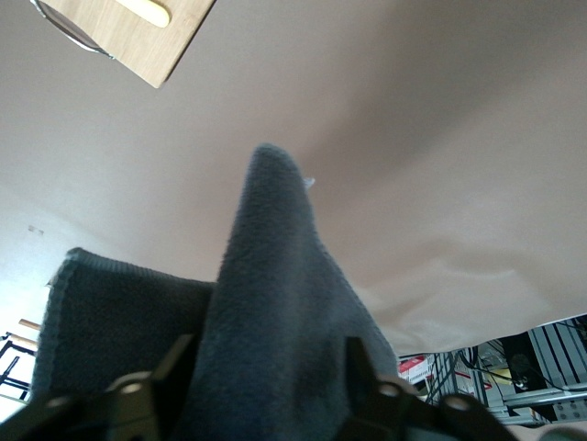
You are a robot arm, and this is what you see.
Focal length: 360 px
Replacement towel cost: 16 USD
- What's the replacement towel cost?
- 16 USD
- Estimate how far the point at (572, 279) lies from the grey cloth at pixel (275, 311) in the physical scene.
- 73.7cm.
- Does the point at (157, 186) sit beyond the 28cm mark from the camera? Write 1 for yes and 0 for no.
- 1
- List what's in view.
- A fuzzy blue-grey cloth, dark gripper fingers, a wooden board, a pale table surface, and some metal racking with cables.
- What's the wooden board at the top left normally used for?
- It looks like a cutting board, normally used for chopping food on.
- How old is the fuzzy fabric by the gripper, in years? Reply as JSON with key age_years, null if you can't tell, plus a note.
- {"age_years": null, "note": "can't tell age from a photo"}
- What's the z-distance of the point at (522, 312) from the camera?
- 74.8cm.
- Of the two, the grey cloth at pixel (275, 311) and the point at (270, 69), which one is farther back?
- The point at (270, 69).
